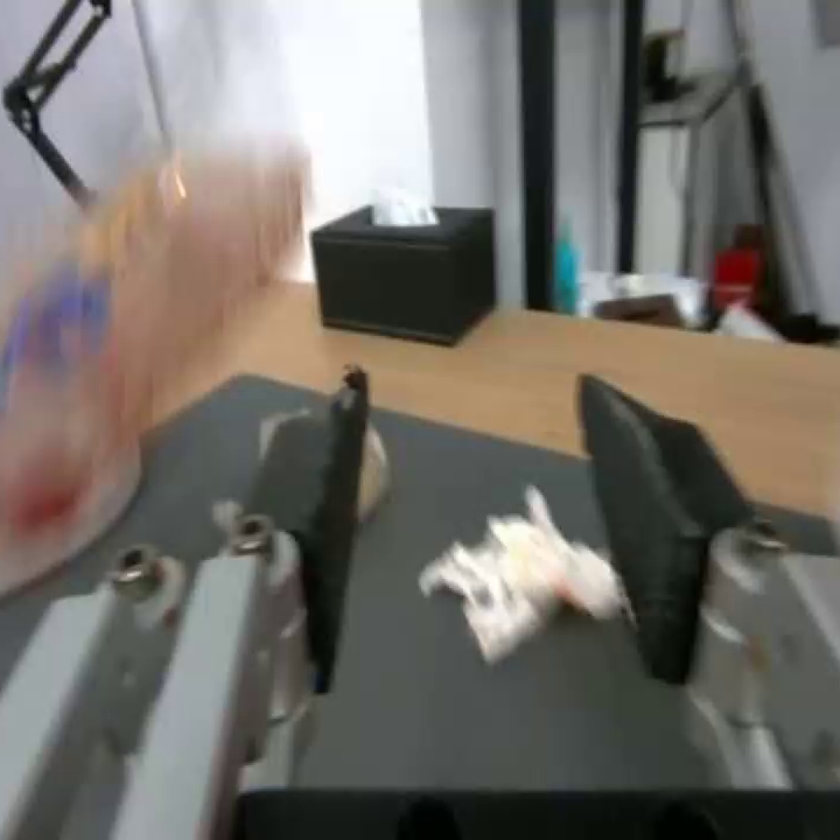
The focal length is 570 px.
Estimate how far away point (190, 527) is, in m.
0.45
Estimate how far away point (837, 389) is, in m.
0.51
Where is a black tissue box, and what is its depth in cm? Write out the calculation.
Pixel: (390, 281)
Edges: (316, 274), (494, 277)
Size in pixels = sqrt((494 - 316)^2 + (277 - 274)^2) = 178 px
True size: about 22.6 cm
Distance from the camera = focal length * true size / size in pixels = 570 * 22.6 / 178 = 72.4 cm
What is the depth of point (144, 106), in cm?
92.7
